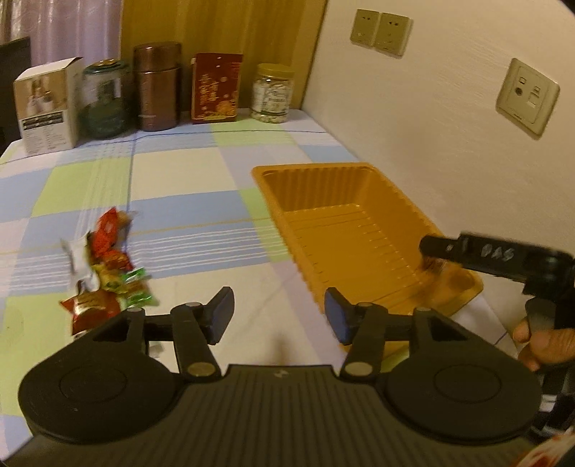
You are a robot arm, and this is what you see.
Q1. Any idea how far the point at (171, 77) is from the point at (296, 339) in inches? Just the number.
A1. 21.2

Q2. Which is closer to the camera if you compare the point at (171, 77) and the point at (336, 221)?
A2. point at (336, 221)

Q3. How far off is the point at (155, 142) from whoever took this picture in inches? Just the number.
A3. 19.2

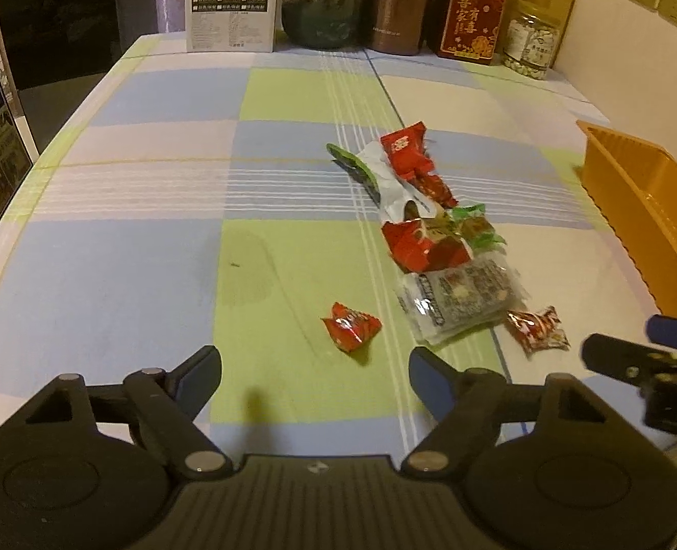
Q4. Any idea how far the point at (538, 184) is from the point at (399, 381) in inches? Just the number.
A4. 10.9

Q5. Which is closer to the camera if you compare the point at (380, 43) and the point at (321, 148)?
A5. point at (321, 148)

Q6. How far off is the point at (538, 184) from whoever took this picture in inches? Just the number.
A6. 14.0

